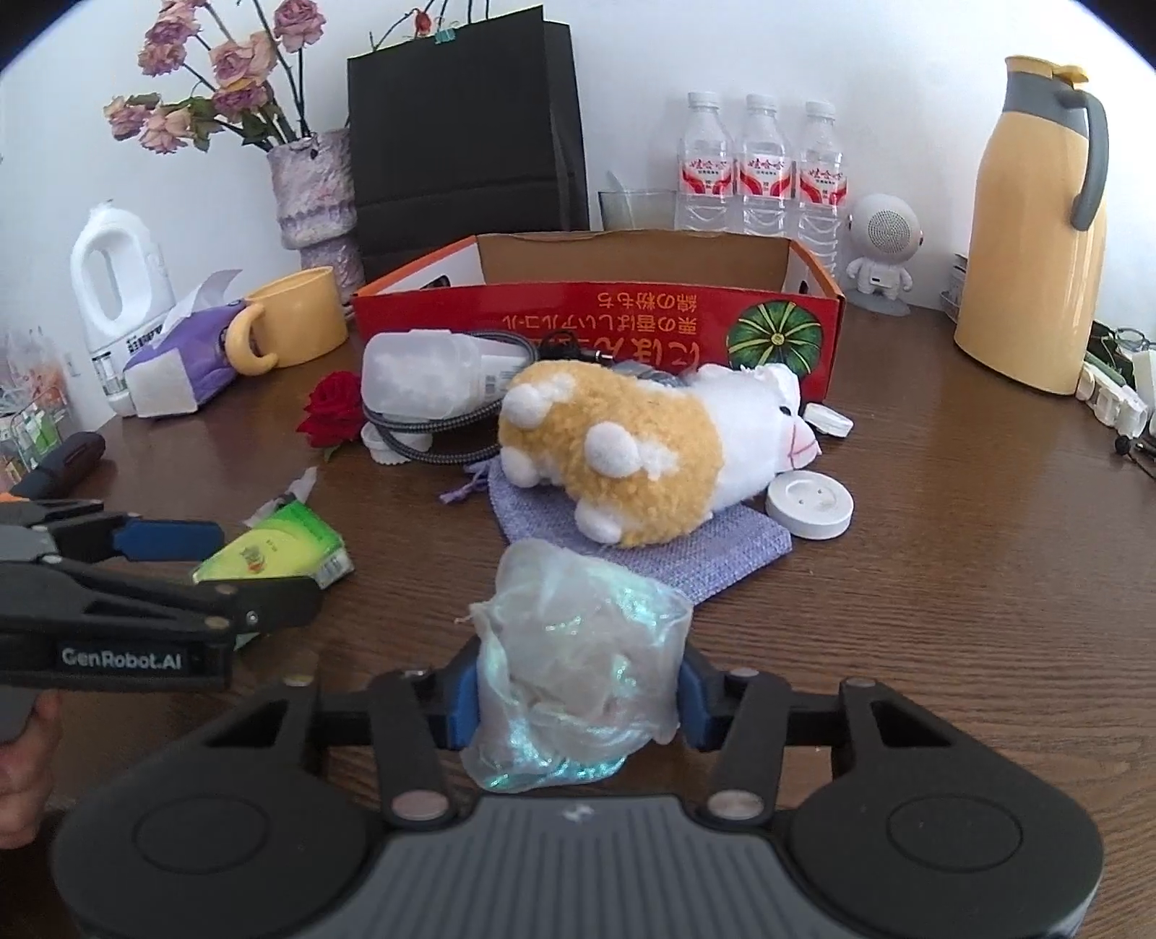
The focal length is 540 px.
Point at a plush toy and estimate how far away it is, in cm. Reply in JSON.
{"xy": [648, 458], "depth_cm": 18.2}
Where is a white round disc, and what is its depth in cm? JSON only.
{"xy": [808, 503], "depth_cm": 22.4}
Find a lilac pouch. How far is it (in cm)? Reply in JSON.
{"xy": [170, 376], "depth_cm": 37.0}
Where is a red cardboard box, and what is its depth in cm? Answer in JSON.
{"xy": [672, 301], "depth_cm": 29.8}
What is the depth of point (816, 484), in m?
0.235
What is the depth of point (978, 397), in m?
0.329
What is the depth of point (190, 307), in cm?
36.0
